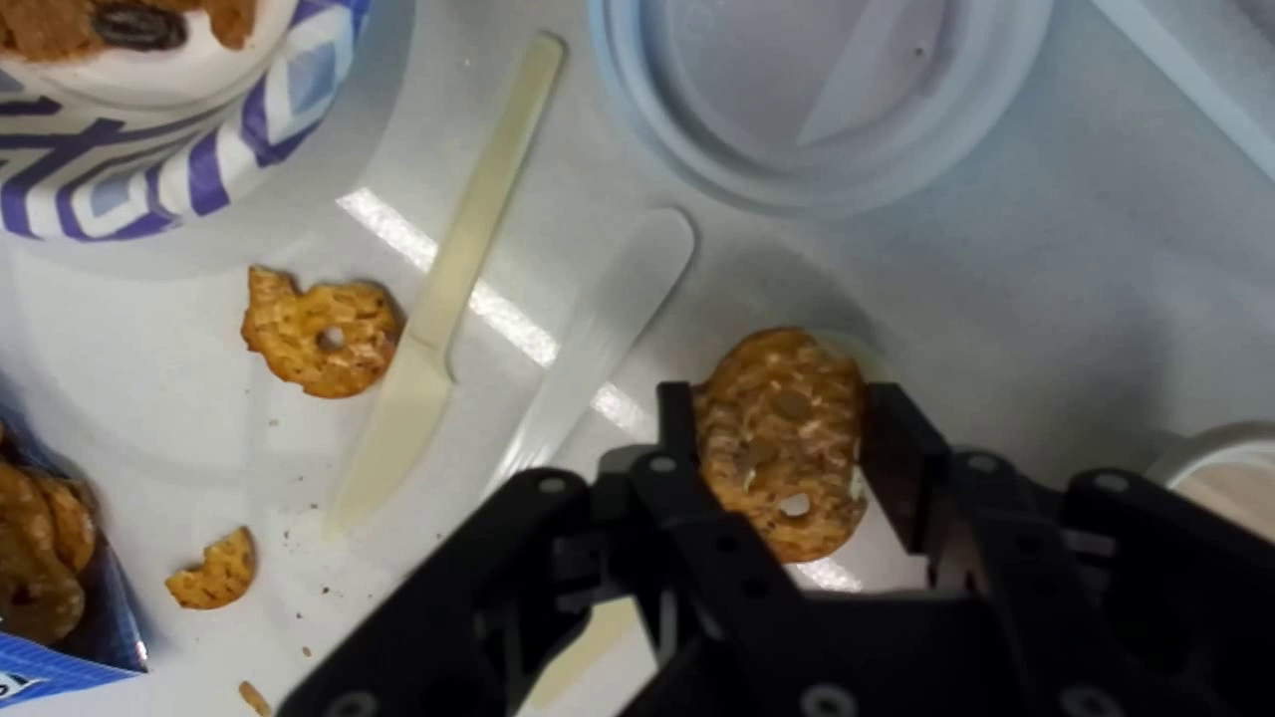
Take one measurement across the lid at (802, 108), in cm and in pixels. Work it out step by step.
Physical size: about 8.2 cm
Opposite edges: (626, 108), (1006, 108)
Apparent size = 1006 - 626 = 380 px
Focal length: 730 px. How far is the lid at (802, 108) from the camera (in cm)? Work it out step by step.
Depth = focal length * physical size / apparent size = 730 * 8.2 / 380 = 15.8 cm
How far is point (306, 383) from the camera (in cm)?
19.3
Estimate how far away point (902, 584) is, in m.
0.204
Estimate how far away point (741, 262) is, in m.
0.181
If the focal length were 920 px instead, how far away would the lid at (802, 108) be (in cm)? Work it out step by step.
Depth = focal length * physical size / apparent size = 920 * 8.2 / 380 = 19.9 cm
